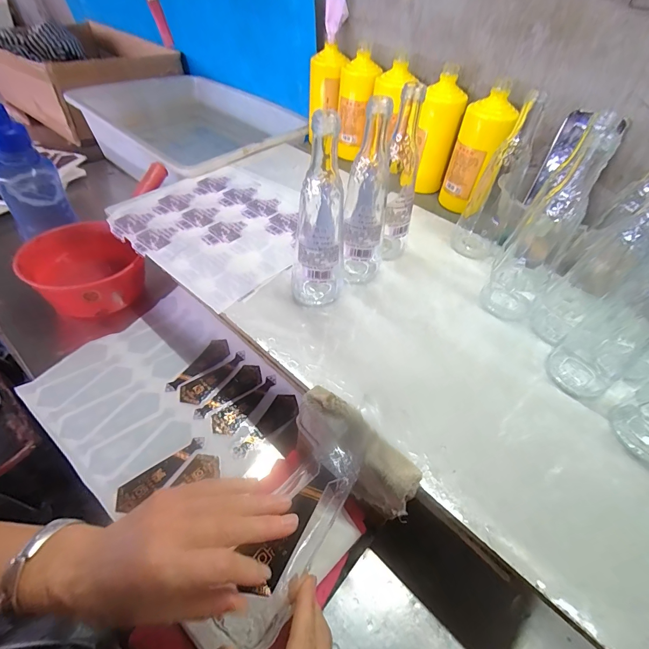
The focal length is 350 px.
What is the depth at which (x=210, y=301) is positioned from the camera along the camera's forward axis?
0.45m

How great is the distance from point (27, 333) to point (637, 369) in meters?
0.80

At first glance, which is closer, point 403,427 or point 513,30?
point 403,427

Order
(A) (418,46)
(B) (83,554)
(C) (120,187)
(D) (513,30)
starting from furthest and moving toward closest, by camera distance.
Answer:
(C) (120,187) → (A) (418,46) → (D) (513,30) → (B) (83,554)

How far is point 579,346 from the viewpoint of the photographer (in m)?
0.41

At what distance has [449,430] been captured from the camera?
0.35 metres

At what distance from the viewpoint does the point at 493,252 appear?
1.750ft

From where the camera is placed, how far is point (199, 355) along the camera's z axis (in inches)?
20.78

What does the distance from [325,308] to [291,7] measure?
0.94m

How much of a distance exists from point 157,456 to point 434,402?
1.069 feet

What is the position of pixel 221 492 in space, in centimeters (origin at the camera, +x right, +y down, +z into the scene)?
(-7.7, 12.6, 26.6)

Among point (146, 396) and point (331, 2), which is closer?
point (146, 396)

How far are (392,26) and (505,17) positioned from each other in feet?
0.68

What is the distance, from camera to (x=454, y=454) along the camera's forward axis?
1.108 feet

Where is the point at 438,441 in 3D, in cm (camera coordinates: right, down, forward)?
(11.1, 11.3, 34.4)

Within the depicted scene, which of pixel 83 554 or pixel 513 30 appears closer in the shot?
pixel 83 554

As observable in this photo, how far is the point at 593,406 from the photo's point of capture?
37.7 cm

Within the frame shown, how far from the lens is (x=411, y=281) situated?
1.648ft

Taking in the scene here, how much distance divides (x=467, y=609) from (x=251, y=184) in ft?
2.24

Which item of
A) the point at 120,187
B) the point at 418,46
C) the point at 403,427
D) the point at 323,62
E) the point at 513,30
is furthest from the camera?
the point at 120,187

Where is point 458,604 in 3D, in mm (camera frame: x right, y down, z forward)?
(133, 279, 352)

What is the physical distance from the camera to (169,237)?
53.4 cm

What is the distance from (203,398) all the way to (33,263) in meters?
0.35
